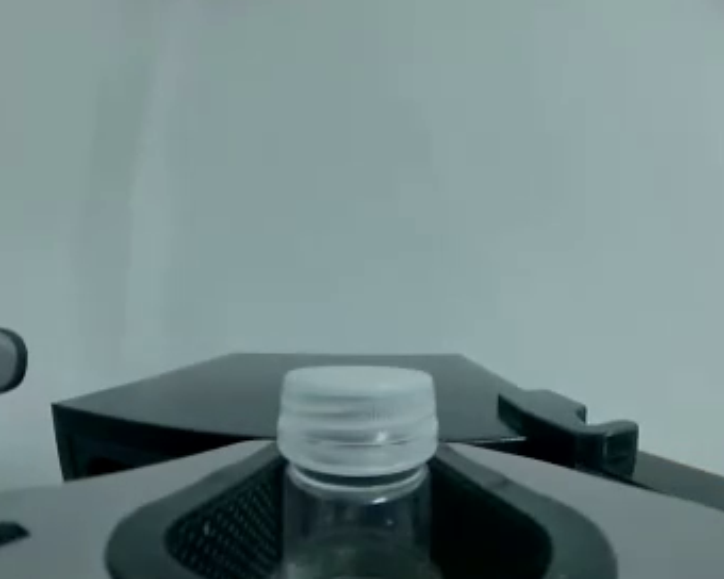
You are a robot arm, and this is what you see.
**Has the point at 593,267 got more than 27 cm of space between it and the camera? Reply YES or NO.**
YES.

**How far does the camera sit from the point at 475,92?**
52.2 cm.

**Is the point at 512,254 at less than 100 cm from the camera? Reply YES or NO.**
YES.

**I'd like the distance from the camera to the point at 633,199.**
49.2 cm.

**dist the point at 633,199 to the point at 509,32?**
41.3 cm.

